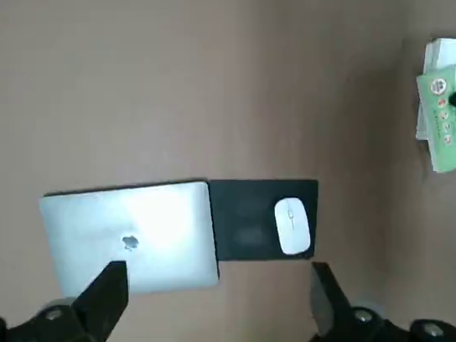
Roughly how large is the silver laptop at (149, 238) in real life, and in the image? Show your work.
Real size ≈ 30.3 cm
Endpoints: (50, 248), (213, 233)
Apparent size = √((213 - 50)² + (248 - 233)²) = 164 px
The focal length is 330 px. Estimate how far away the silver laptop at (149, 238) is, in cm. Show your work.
Distance from the camera = focal length × real size / apparent size = 330 × 30.3 / 164 = 61.0 cm
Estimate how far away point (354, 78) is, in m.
0.58
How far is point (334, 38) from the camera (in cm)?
56.1
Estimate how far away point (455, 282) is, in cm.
67.3
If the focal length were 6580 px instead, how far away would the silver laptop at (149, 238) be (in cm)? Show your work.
Distance from the camera = focal length × real size / apparent size = 6580 × 30.3 / 164 = 1215.7 cm
